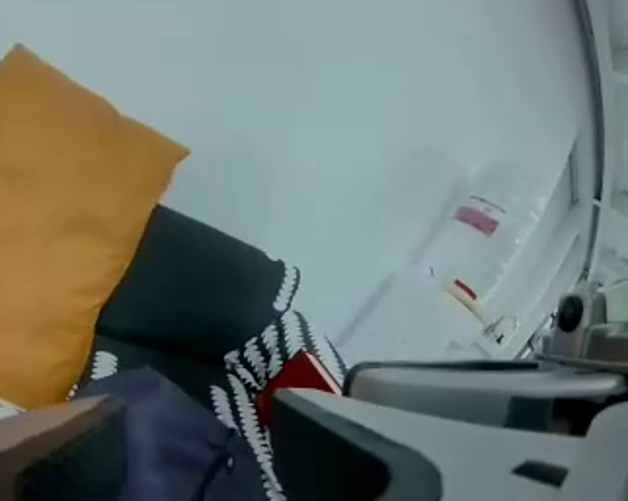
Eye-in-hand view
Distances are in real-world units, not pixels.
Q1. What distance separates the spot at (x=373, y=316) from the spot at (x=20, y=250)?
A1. Roughly 42.0 in

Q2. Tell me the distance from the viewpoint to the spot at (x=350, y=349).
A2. Roughly 43.8 in

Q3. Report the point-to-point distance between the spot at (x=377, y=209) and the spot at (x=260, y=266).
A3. Roughly 17.1 in

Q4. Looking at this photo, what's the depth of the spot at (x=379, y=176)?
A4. Roughly 36.2 in

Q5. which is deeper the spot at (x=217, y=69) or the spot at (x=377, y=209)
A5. The spot at (x=377, y=209)

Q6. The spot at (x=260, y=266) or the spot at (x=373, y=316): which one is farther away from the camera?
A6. The spot at (x=373, y=316)

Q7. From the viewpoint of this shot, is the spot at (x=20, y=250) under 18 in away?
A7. Yes

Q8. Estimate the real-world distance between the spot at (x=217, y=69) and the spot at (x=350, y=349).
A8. Roughly 39.1 in

